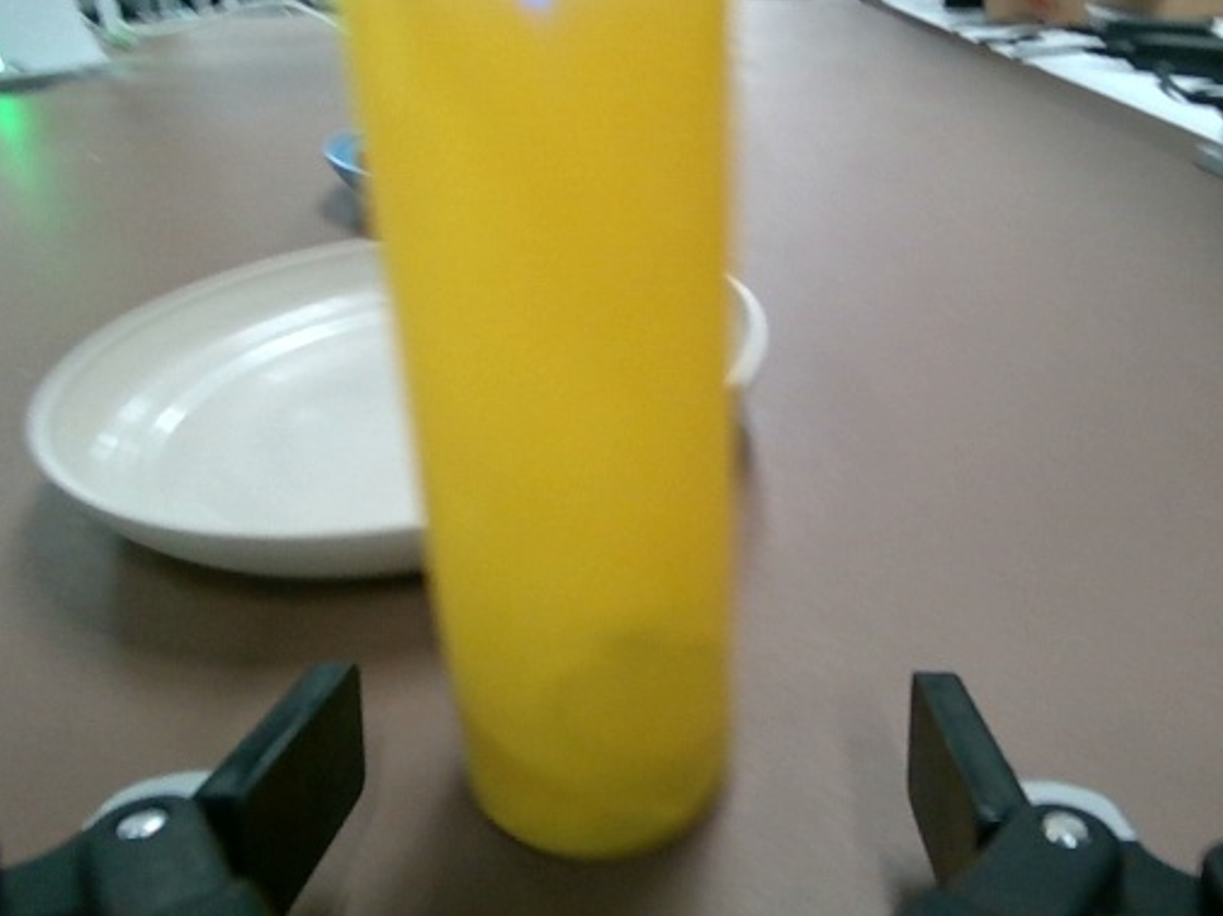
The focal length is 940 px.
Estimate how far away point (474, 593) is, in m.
0.130
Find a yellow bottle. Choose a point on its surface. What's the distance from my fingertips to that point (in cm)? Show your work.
Where the fingertips would meet: at (645, 689), depth ≈ 16.4 cm
Yellow bottle: at (537, 32), depth ≈ 9.5 cm
Ahead = object depth − fingertip depth = 9.5 − 16.4 = -6.9 cm
Right of the fingertips ≈ -0.6 cm
Down from the fingertips ≈ -9.2 cm
Straight-line distance = √(ahead² + right² + down²) = √((-6.9)² + (-0.6)² + (-9.2)²) = 11.5 cm
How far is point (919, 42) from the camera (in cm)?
101.5
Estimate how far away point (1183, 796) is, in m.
0.154
